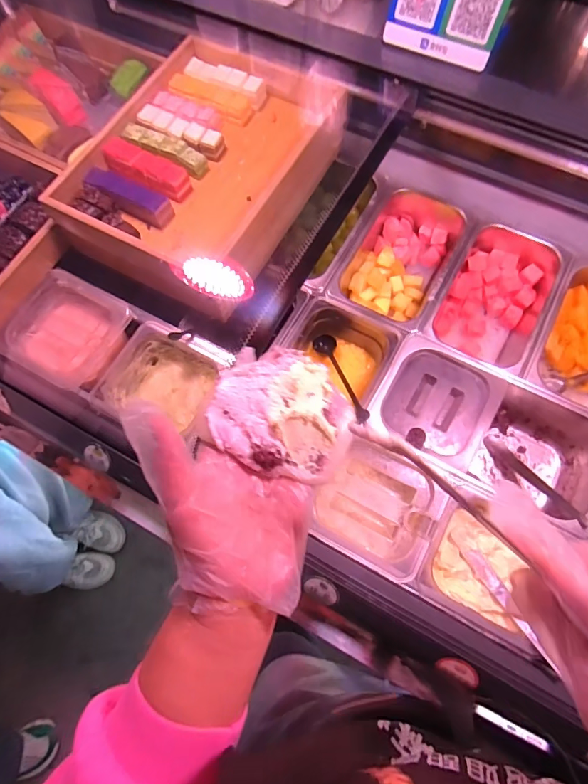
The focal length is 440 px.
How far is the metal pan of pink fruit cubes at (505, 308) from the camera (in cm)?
75.1
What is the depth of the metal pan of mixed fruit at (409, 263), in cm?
78.0
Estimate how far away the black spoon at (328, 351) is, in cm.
69.3
